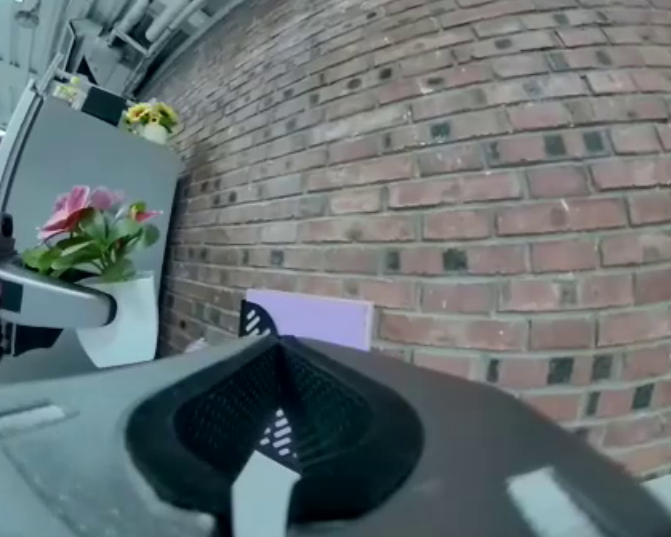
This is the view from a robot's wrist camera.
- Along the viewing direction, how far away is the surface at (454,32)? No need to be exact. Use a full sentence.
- The distance between the lens and the surface at (454,32) is 15 inches.
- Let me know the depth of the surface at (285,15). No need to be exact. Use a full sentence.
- From the lens, the surface at (285,15) is about 24 inches away.
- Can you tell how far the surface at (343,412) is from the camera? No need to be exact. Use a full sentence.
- Seen from the camera, the surface at (343,412) lies at a depth of 3 inches.
